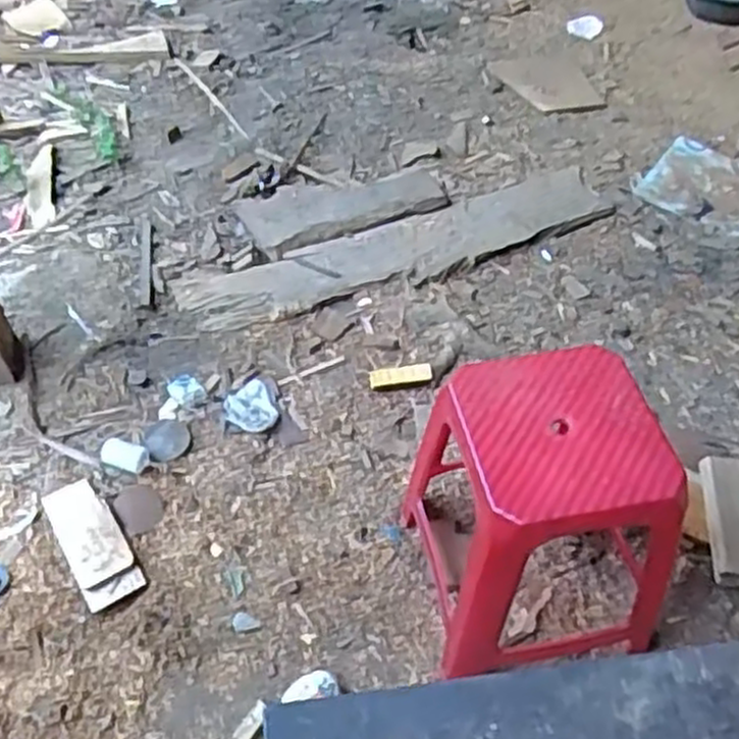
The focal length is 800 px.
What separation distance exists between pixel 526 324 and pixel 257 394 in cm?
63.4

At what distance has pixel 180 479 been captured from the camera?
1567mm

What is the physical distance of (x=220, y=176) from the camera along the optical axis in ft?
7.268

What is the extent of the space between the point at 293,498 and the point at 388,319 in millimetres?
491

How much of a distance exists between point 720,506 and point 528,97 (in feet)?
4.778

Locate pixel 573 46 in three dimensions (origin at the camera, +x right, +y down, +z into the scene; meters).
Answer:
(0.690, -1.096, 2.656)

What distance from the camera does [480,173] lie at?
7.242 ft

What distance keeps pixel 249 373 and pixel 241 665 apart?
0.610 meters

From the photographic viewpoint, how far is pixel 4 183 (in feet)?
7.062

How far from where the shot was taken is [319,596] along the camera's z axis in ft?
4.700

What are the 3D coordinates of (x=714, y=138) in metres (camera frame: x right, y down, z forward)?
(1.013, -0.683, 2.341)

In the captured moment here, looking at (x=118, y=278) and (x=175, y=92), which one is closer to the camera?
(x=118, y=278)

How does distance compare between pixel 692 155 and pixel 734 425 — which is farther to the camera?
pixel 692 155

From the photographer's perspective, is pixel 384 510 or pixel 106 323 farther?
pixel 106 323

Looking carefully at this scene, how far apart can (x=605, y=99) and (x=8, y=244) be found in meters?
1.809

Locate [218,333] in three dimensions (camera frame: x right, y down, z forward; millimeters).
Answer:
(-345, -82, 1809)

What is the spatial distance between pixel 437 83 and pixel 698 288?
1107mm

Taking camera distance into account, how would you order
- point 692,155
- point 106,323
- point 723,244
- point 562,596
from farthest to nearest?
point 692,155 → point 723,244 → point 106,323 → point 562,596

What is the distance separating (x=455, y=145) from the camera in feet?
7.593

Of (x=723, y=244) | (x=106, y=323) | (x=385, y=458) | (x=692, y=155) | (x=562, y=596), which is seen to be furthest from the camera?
(x=692, y=155)

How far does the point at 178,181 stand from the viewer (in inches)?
86.50

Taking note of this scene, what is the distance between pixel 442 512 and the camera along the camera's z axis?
1.554 meters

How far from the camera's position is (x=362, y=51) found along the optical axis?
8.843ft
